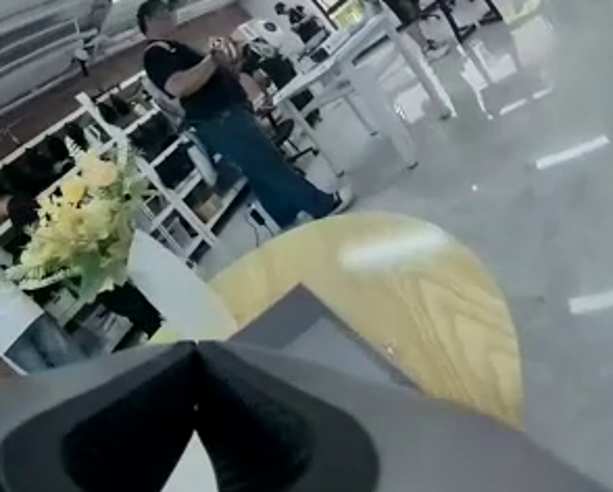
How much distance separates the camera from the point at [242, 265] in meters?
=> approximately 0.59 meters
How much distance separates the camera from the point at [472, 19] in meters?
=> approximately 2.81 meters
How much distance separates the camera from the point at [36, 247] in meters?
=> approximately 0.26 meters
How much distance separates the camera from the point at [51, 167] in meters?
=> approximately 1.93 meters
How much distance separates the camera from the point at [117, 67] in meters?
=> approximately 2.93 meters
How much distance separates the camera from the point at [428, 205] in meters?
=> approximately 1.61 meters
What's the depth of the point at [13, 92] in this frame in meters?
=> approximately 1.92 meters
